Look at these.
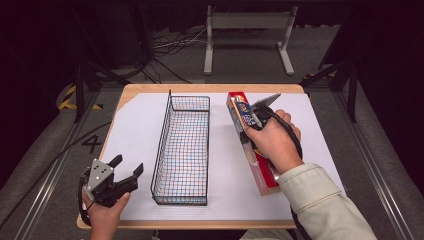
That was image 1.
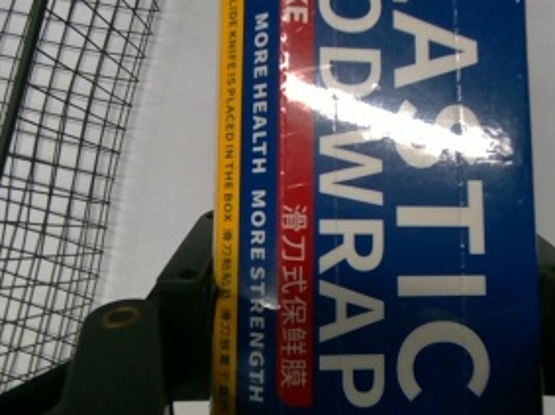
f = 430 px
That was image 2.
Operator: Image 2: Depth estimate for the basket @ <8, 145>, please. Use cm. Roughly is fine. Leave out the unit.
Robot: 15
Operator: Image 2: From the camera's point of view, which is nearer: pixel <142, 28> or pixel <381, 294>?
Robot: pixel <381, 294>
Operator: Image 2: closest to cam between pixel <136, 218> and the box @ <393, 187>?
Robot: box @ <393, 187>
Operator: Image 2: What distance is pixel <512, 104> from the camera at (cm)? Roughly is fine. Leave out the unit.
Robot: 7
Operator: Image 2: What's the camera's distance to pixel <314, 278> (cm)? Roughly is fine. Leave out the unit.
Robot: 7
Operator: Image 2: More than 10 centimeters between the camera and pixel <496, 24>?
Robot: No
